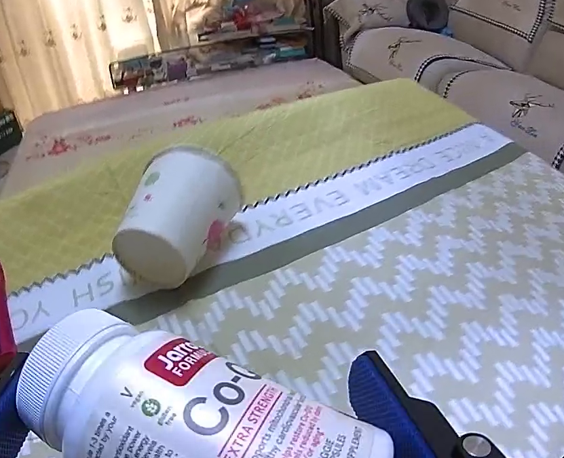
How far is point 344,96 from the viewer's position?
18.16 inches

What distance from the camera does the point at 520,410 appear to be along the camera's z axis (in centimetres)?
18.9

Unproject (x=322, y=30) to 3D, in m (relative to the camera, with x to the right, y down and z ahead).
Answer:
(0.295, -1.198, 2.338)

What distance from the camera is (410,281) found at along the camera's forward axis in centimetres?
26.8

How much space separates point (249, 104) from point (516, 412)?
1.881 m

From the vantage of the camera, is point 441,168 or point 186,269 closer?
point 186,269

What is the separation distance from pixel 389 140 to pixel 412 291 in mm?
201

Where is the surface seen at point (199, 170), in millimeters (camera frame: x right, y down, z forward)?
(-55, -40, 277)

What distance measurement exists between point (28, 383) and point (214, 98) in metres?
2.069

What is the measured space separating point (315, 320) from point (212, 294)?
0.221ft

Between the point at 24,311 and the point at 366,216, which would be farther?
the point at 366,216

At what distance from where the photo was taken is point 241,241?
301 millimetres

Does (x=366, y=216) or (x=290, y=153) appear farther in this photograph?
(x=290, y=153)

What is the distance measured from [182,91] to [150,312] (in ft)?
6.900

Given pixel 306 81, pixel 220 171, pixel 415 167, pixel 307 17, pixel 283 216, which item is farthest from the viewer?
pixel 307 17

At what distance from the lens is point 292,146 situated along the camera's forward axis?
396mm

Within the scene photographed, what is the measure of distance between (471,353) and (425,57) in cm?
165.8

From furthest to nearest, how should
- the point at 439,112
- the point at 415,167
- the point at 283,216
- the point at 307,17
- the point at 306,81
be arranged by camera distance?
the point at 307,17, the point at 306,81, the point at 439,112, the point at 415,167, the point at 283,216

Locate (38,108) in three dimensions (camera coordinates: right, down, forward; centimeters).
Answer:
(-157.3, -83.2, 234.8)

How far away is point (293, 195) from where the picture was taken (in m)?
0.346

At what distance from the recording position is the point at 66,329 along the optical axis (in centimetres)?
8.9

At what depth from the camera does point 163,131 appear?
1.724 metres

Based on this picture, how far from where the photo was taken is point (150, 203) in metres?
0.249
